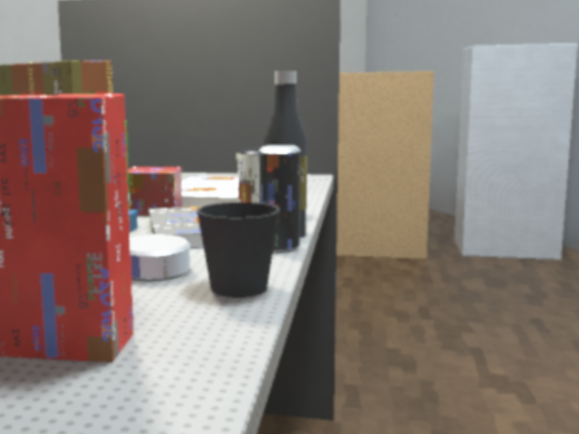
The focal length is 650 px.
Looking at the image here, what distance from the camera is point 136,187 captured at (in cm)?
104.4

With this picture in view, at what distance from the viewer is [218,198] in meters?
1.12

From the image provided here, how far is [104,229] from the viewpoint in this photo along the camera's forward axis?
1.594ft

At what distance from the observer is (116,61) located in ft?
4.99

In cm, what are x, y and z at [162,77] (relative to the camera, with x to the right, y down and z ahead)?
(-30.1, -33.2, 151.8)

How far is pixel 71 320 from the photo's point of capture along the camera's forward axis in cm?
50.3

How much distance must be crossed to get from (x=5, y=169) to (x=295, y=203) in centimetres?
42.2

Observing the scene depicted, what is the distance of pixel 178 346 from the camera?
54.4 cm

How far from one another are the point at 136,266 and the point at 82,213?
0.766ft

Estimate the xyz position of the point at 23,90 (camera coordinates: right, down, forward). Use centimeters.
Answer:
(-30.9, -14.8, 72.6)

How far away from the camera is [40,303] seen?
1.644ft

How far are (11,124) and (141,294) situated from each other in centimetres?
25.9

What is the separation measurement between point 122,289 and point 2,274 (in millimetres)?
97

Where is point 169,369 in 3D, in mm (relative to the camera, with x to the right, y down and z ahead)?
(-93, 119, 501)

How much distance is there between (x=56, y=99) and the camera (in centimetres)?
46.7

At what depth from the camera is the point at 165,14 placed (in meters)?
1.49
